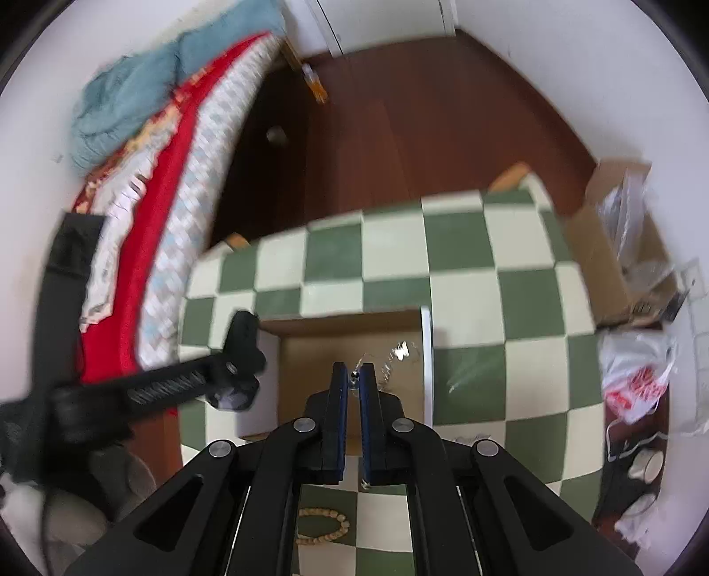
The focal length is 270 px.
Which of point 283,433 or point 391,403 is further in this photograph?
point 391,403

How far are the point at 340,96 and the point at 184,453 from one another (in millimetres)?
1561

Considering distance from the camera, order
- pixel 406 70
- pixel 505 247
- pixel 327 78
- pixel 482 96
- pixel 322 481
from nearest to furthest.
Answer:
pixel 322 481 < pixel 505 247 < pixel 482 96 < pixel 406 70 < pixel 327 78

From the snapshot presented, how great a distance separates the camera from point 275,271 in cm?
35.3

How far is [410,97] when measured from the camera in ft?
3.267

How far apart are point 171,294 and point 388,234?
0.397m

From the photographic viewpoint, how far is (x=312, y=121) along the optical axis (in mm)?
1127

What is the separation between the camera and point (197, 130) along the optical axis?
0.568m

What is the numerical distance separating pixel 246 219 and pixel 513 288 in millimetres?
1035

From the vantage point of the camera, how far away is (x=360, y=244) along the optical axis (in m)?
0.325

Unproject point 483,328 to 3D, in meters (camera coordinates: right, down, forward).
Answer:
(0.133, 0.027, 0.256)

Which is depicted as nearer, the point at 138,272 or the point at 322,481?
the point at 322,481

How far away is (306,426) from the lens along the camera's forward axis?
76 mm

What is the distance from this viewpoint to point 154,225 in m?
0.445

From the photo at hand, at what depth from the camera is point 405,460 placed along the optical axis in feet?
0.218

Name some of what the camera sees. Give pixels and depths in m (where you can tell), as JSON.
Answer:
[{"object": "red-quilted bed", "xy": [177, 146], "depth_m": 0.528}, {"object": "thin silver chain", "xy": [390, 361]}, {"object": "box", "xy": [426, 355], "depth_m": 0.201}]

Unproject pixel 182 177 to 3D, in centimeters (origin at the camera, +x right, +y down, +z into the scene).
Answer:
(-40.4, -29.2, 50.7)

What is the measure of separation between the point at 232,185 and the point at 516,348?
51.24 inches
